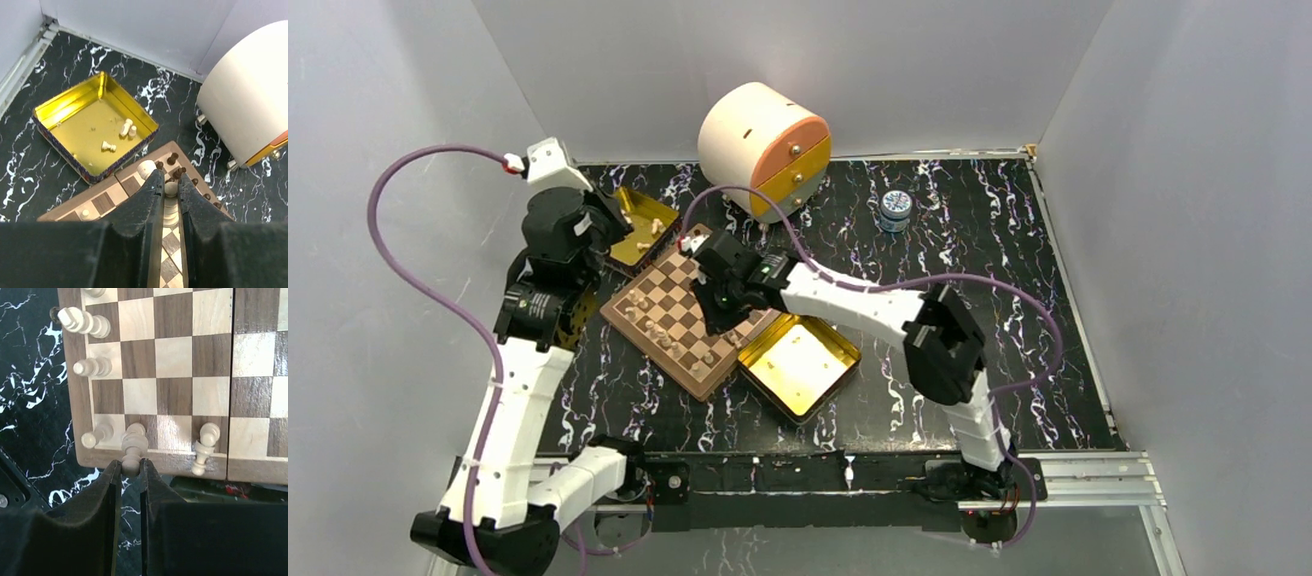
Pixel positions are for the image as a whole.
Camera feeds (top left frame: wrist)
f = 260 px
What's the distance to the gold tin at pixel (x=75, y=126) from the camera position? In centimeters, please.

53.5

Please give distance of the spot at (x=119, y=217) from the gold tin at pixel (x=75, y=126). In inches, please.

18.6

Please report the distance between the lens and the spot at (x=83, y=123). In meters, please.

0.541

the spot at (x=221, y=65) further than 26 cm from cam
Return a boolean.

True

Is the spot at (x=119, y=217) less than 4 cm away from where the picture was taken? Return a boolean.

False

